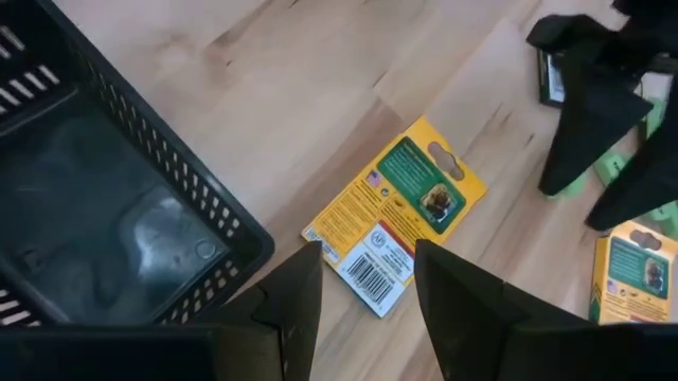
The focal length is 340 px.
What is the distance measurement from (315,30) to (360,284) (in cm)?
17.5

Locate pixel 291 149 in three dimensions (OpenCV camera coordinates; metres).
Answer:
(-0.032, -0.028, 0.219)

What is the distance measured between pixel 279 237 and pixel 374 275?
0.062m

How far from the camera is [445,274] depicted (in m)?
0.082

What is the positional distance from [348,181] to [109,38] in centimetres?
16.6

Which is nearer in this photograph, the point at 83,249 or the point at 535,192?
the point at 83,249

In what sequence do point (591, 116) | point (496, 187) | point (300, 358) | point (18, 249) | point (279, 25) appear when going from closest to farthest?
point (300, 358)
point (18, 249)
point (591, 116)
point (279, 25)
point (496, 187)

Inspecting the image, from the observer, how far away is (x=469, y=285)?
0.241ft

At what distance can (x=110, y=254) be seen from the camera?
7.04 inches

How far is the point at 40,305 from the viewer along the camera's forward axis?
0.544ft

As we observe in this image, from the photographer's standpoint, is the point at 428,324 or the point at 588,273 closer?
the point at 428,324

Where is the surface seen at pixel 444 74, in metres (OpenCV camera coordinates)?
(0.080, -0.093, 0.265)

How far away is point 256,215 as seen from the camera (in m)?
0.205

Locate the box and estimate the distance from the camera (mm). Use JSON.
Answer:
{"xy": [397, 217], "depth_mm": 220}

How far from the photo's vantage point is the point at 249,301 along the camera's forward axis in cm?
6.6

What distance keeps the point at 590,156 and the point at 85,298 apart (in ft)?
0.938

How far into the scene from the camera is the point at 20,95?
0.564ft

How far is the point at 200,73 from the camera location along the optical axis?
0.212 metres
